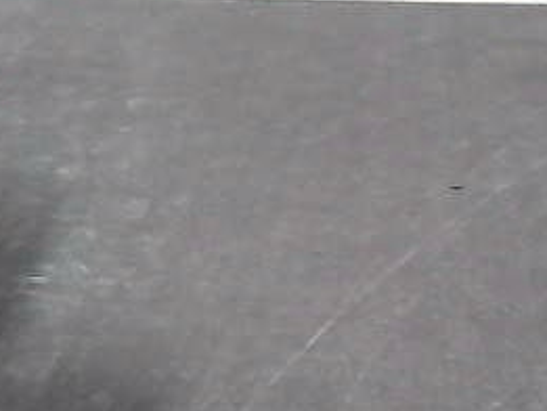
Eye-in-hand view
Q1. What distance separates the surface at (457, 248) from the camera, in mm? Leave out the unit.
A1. 400

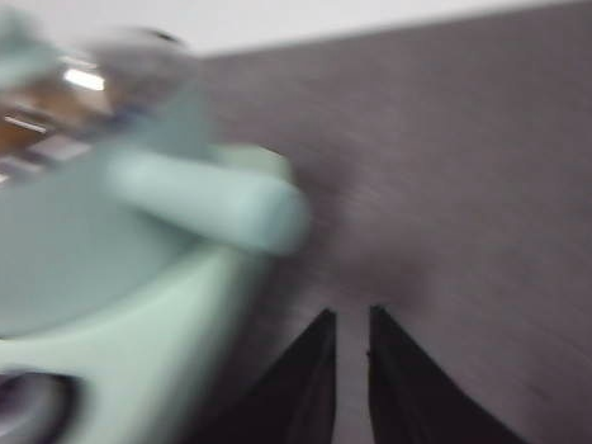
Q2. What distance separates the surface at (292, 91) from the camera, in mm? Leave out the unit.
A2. 599

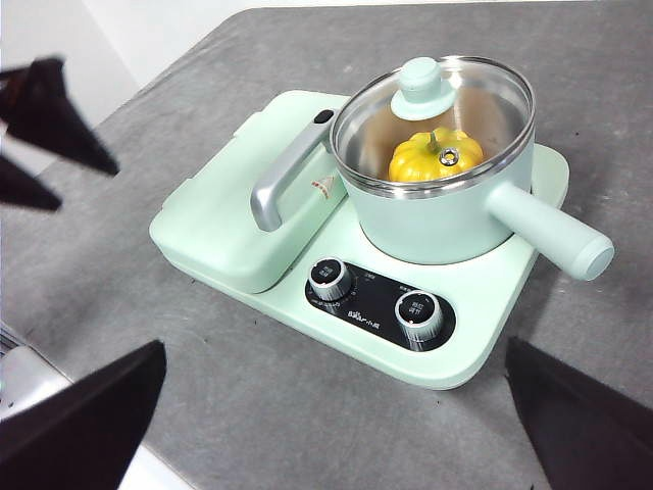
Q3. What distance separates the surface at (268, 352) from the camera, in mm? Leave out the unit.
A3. 438

